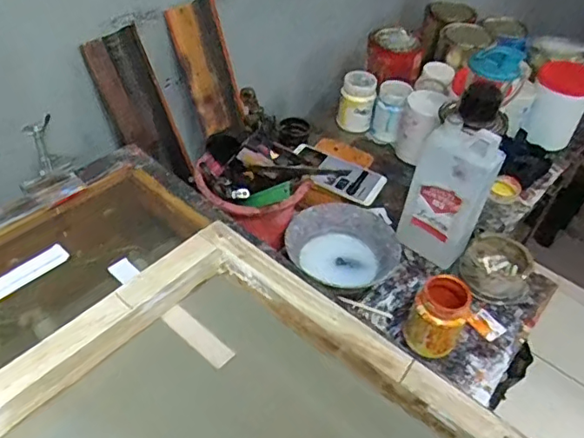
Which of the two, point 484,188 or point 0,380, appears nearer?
point 0,380

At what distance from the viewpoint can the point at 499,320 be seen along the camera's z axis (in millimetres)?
760

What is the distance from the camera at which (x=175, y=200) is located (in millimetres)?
664

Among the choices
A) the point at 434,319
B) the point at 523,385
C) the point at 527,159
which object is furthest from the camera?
the point at 523,385

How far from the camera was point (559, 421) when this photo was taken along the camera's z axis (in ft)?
4.984

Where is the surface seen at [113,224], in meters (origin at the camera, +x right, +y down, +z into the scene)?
(-0.242, 0.008, 0.752)

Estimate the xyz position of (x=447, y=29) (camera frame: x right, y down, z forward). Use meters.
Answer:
(0.309, -0.374, 1.096)

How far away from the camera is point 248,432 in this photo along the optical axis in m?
0.475

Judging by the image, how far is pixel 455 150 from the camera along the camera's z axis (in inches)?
28.02

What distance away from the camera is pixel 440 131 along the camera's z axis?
714 millimetres

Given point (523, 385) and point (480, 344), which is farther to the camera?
point (523, 385)

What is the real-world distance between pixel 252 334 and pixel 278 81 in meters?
0.671

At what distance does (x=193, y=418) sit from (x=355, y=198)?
443 millimetres

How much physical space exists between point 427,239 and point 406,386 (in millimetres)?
361

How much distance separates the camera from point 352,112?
1033mm

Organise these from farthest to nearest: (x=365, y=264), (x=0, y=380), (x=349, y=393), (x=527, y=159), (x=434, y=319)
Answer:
(x=527, y=159), (x=365, y=264), (x=434, y=319), (x=349, y=393), (x=0, y=380)

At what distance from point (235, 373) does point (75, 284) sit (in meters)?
0.324

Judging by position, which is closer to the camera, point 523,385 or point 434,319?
point 434,319

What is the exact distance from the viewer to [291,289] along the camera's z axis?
538 mm

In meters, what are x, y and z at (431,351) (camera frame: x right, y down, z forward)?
(0.177, 0.169, 0.704)

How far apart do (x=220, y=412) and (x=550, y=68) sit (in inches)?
35.87

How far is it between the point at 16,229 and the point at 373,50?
727 mm

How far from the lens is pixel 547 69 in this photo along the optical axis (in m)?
1.061
